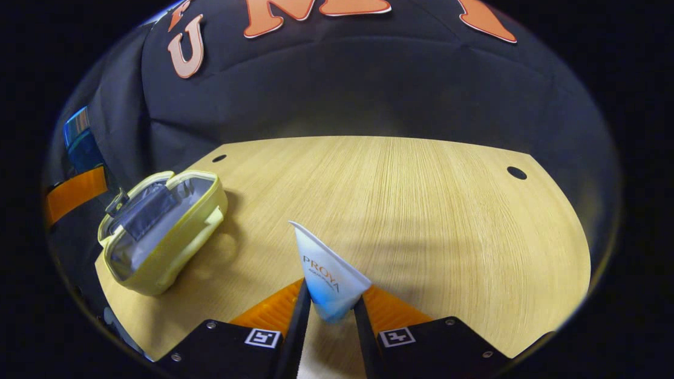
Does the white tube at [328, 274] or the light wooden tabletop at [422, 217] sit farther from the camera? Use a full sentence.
When the white tube at [328, 274] and the light wooden tabletop at [422, 217] are compared by camera distance, the farther is the light wooden tabletop.
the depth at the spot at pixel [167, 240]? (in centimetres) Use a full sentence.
The z-distance from the camera to the spot at pixel [167, 240] is 16.5 cm.
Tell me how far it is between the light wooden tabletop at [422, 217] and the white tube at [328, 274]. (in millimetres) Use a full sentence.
Going straight from the light wooden tabletop at [422, 217] to the white tube at [328, 274] covers 195 mm.
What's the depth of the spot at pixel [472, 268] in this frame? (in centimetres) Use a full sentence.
The camera sees the spot at pixel [472, 268] at a depth of 17.1 cm.
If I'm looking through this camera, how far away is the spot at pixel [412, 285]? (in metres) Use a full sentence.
From the viewpoint of this photo, the spot at pixel [412, 285] is 0.175 m away.
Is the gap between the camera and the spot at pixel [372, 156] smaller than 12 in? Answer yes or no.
No.
